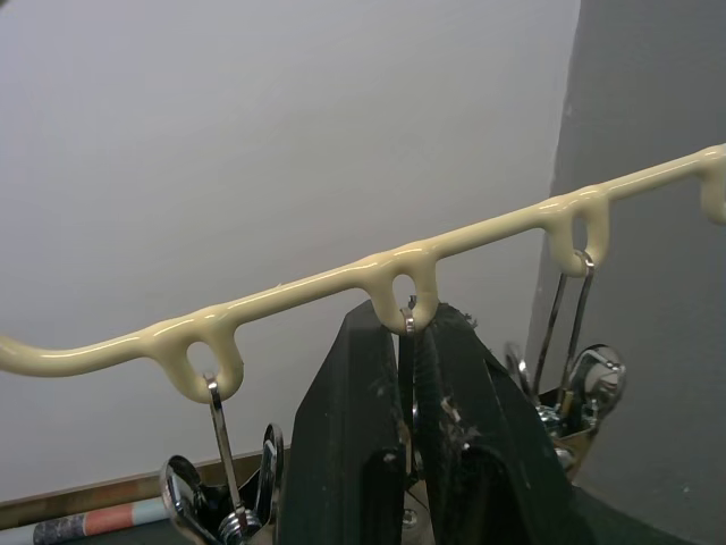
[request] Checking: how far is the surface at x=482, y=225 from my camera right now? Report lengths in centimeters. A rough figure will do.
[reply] 9 cm
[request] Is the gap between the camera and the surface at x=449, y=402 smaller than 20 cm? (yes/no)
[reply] yes
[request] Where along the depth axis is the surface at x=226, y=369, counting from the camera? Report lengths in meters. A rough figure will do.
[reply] 0.08 m
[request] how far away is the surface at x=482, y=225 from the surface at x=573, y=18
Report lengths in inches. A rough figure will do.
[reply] 25 in
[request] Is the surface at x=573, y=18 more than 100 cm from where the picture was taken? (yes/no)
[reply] no
